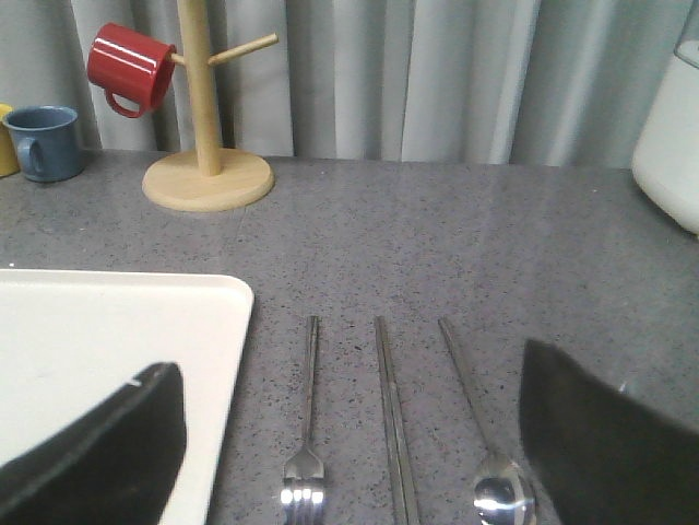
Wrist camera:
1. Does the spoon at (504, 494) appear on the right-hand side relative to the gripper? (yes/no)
Yes
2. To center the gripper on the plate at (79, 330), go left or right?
Relative to my fingers, the plate at (79, 330) is on my left.
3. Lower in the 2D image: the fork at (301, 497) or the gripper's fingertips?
In the 2D image, the fork at (301, 497) appears lower than the gripper's fingertips.
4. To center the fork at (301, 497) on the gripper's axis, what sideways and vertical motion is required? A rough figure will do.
To center the fork at (301, 497) on the tool axis, the gripper moves 3 cm left and 17 cm down.
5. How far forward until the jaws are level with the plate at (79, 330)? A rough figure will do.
To be level with the plate at (79, 330), the gripper must still advance 27 cm.
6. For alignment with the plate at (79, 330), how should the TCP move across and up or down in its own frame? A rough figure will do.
Aligning the claw with the plate at (79, 330) in the end effector's frame takes 21 cm left and 14 cm down.
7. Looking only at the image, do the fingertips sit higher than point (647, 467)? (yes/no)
Yes.
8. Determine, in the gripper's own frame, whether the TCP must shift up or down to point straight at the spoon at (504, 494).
In the tool frame, the vertical direction toward the spoon at (504, 494) is down.
